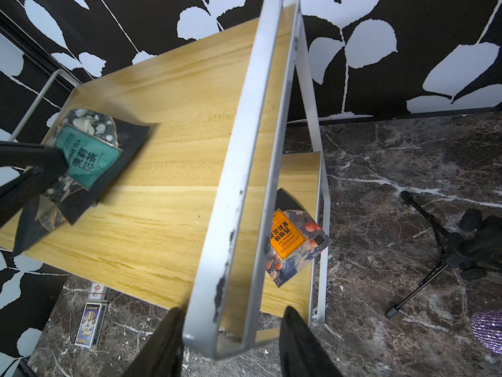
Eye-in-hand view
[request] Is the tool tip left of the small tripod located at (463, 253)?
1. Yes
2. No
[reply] 1
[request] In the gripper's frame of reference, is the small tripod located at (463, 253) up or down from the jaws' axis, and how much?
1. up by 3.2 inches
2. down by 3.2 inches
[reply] 2
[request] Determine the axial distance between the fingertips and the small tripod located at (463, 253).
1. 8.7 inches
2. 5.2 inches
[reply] 2
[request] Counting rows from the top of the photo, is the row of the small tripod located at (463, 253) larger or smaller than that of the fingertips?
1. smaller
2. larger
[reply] 1
